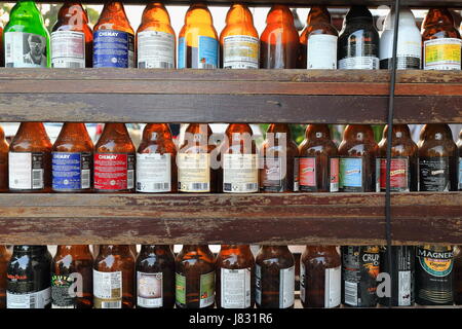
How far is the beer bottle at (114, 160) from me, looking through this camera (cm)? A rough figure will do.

78cm

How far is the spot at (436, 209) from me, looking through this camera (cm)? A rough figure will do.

78cm

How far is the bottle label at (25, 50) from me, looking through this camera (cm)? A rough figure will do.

78cm

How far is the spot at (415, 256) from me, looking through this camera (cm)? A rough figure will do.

84cm

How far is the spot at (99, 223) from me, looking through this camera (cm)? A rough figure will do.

77cm

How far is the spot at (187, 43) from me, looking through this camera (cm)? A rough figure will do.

82cm

